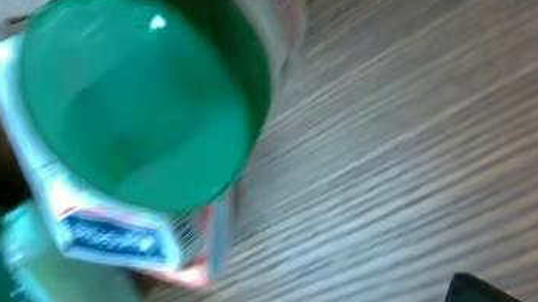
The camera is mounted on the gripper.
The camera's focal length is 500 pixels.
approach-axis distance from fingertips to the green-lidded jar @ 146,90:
4 cm
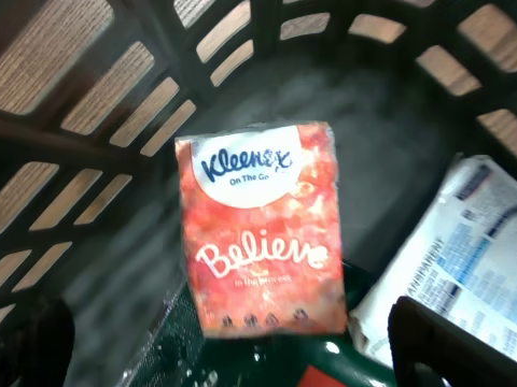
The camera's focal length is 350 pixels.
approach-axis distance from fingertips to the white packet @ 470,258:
4 cm
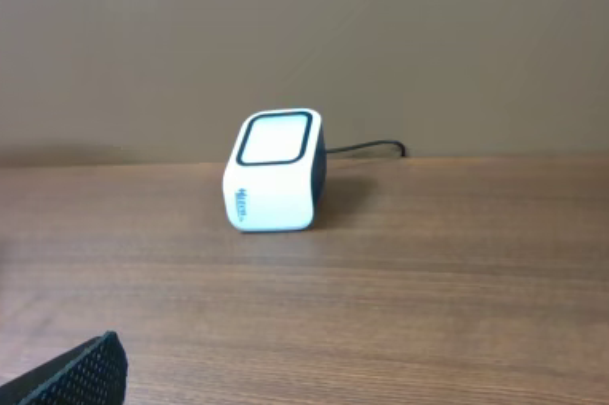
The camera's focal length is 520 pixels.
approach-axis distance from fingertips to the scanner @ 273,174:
38 cm
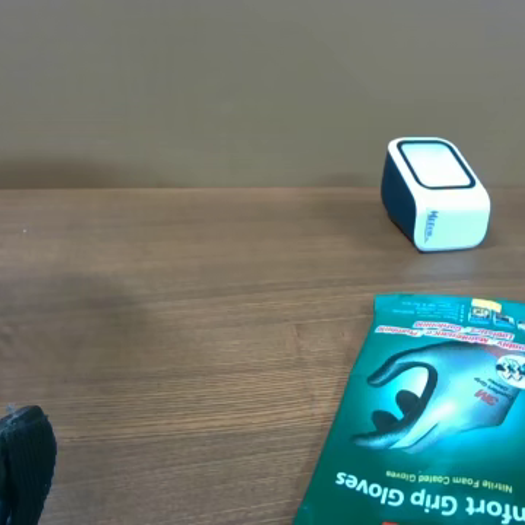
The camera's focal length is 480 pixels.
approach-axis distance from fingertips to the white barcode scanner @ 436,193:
40 cm
